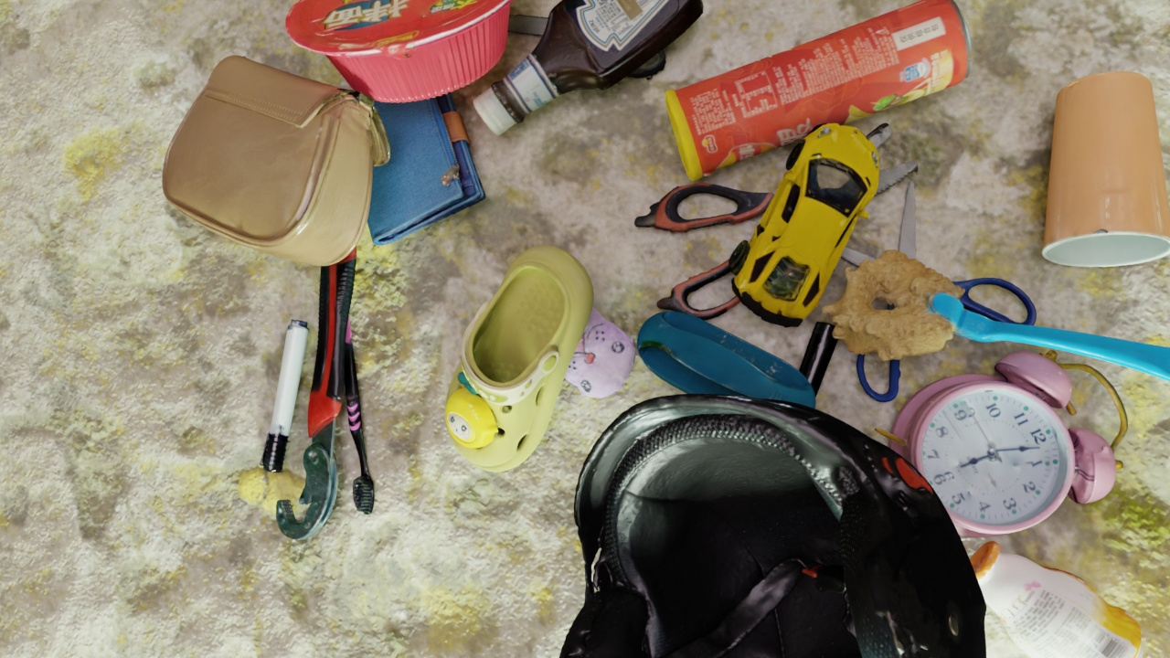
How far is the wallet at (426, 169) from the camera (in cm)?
70.9
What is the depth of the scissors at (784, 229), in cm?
65.7
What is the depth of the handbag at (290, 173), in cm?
68.9
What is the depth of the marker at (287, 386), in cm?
71.5
